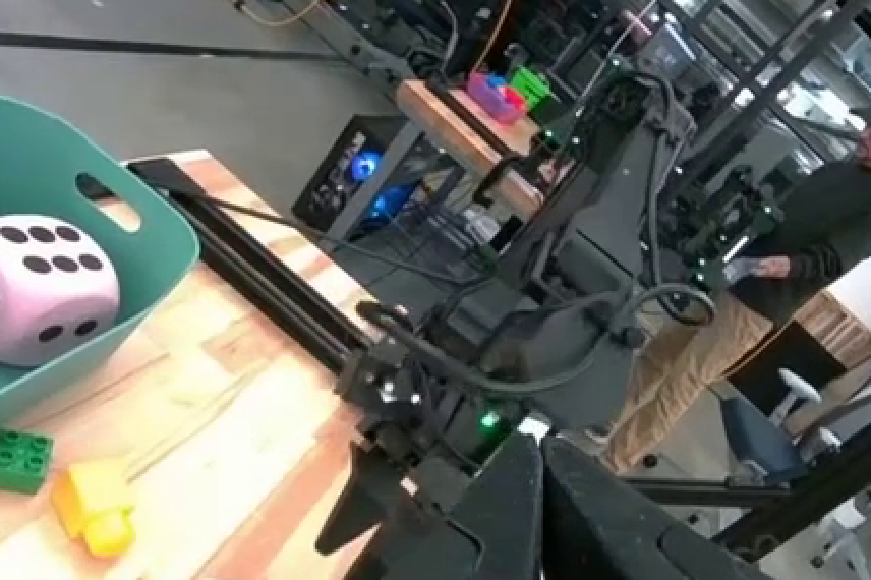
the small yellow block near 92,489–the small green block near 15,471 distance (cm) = 4
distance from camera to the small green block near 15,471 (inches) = 16
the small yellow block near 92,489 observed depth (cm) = 41
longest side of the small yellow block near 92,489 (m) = 0.06
